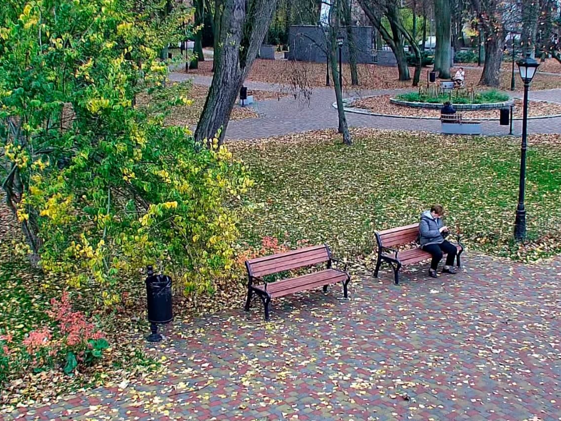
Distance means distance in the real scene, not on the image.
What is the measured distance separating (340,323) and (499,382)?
7.20ft

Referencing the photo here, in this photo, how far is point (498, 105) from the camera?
28.4 metres

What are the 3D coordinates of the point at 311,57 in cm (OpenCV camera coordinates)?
(221, -1099, 5083)

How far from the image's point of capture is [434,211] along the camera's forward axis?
35.5 feet

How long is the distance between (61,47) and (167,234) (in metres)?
2.45

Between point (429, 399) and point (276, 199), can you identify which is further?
point (276, 199)

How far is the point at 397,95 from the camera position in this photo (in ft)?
107

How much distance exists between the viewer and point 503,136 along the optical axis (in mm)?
22418

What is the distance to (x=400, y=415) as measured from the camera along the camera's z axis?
6.68 m

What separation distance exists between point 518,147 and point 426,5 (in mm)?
34307

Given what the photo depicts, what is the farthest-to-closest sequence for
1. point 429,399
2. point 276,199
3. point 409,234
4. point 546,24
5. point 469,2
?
point 469,2, point 546,24, point 276,199, point 409,234, point 429,399

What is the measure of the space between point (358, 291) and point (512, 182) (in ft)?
25.6

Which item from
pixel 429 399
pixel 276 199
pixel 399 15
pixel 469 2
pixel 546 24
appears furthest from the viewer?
pixel 399 15

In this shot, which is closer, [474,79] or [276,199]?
[276,199]

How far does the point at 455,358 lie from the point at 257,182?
9.24 meters

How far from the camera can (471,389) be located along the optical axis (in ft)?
23.6

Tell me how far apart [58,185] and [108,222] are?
63cm

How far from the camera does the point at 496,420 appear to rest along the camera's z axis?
6610mm

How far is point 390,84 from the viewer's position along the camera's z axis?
39.2m

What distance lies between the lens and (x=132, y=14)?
541 inches

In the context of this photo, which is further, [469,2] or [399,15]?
[399,15]

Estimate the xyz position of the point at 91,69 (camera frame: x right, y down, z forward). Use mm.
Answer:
(-2247, -1668, 8354)

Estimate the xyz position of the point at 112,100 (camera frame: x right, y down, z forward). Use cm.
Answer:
(-177, -116, 743)
